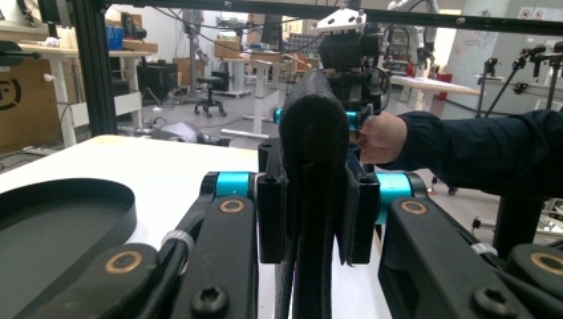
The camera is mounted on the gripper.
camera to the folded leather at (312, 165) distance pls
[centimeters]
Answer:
I'd estimate 8.3 centimeters.
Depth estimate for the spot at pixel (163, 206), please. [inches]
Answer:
It's 15.0 inches away.
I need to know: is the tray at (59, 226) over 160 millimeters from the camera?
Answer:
yes
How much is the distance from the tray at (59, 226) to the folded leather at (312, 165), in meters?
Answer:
Roughly 0.360 meters in a straight line.
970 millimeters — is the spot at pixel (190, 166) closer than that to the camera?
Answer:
yes
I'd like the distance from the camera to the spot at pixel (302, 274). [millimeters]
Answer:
Estimated at 90 millimeters.
